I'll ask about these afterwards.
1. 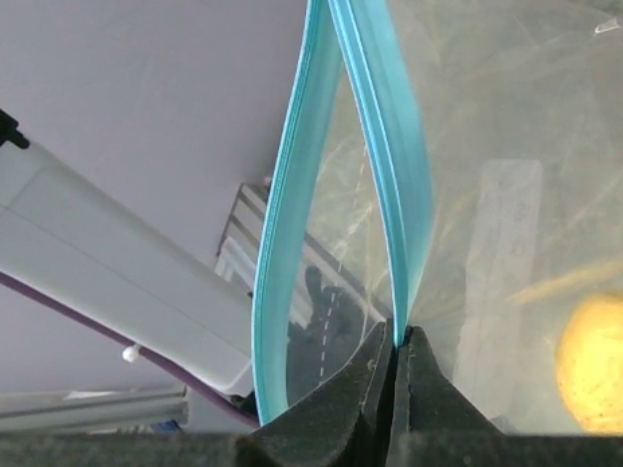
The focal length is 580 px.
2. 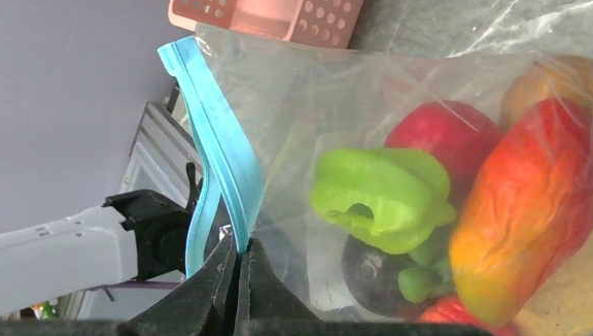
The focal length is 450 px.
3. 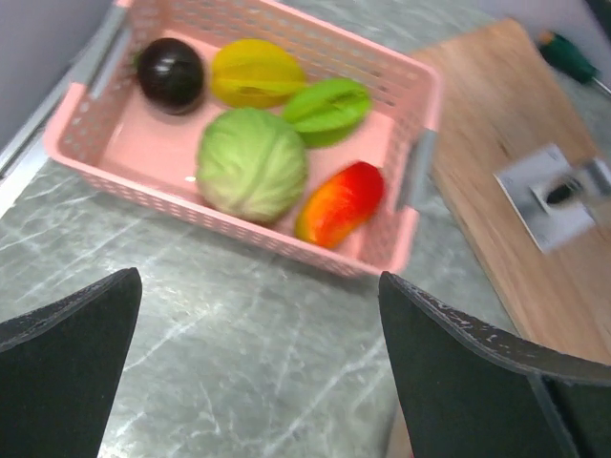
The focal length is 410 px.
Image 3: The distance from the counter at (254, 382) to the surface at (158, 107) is twenty-seven centimetres.
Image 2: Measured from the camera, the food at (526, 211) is twenty-two centimetres away.
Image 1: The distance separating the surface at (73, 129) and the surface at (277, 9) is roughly twenty-two centimetres.
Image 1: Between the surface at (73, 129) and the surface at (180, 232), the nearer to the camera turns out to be the surface at (73, 129).
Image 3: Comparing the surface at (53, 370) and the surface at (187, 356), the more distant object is the surface at (187, 356).
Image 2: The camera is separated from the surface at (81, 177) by sixty-eight centimetres.
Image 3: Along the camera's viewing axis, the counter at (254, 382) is thirty-seven centimetres out.
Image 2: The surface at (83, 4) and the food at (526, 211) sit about fifty-five centimetres from each other.
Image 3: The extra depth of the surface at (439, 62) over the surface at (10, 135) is eleven centimetres.
